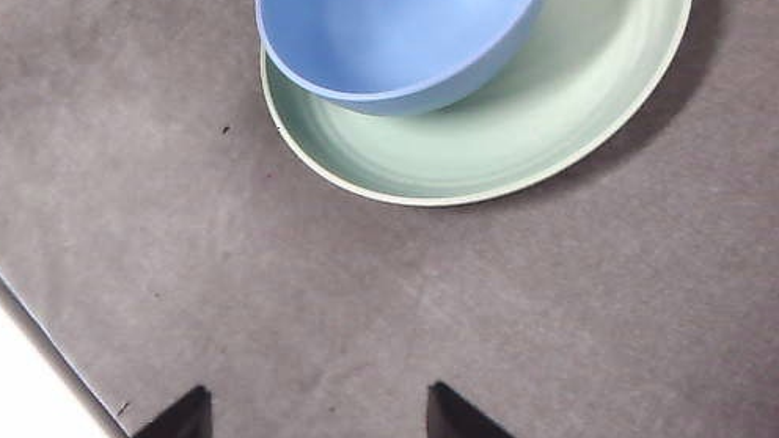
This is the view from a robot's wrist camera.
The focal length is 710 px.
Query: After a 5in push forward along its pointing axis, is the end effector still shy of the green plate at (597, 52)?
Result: yes
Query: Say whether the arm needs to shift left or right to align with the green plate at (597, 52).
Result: right
